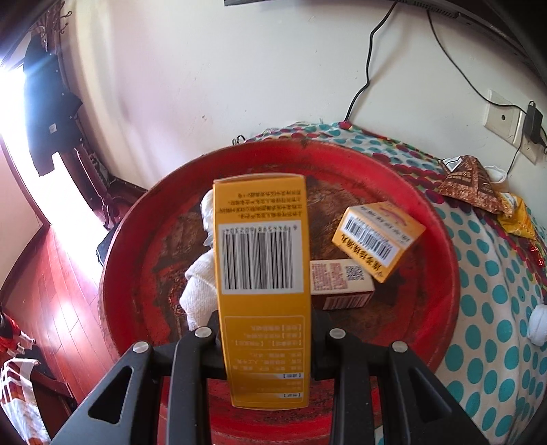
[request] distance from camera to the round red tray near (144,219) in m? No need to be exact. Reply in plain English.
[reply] I'd estimate 0.21 meters.
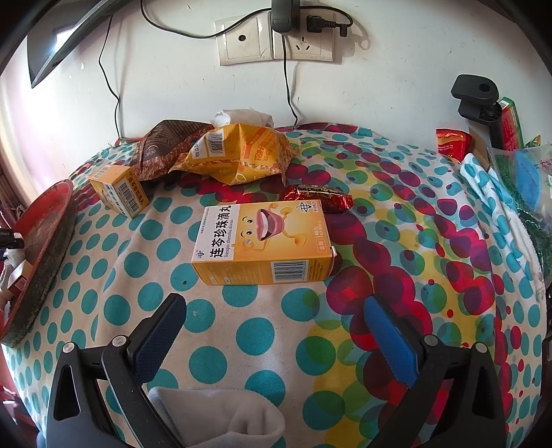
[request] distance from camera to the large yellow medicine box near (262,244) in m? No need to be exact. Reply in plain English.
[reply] I'd estimate 0.12 meters.
